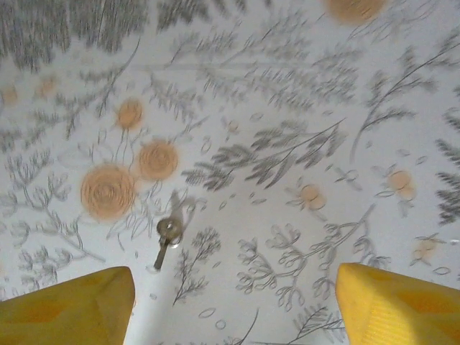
Along the approach direction, how far is the key at (165, 240) past the fingertips in centimetres? Say it as you would aloud. -> Eight centimetres.
If I wanted my jaws lined up with the key at (165, 240), how far would I slide sideways in centimetres? Say it as you would aloud. -> Left by four centimetres.
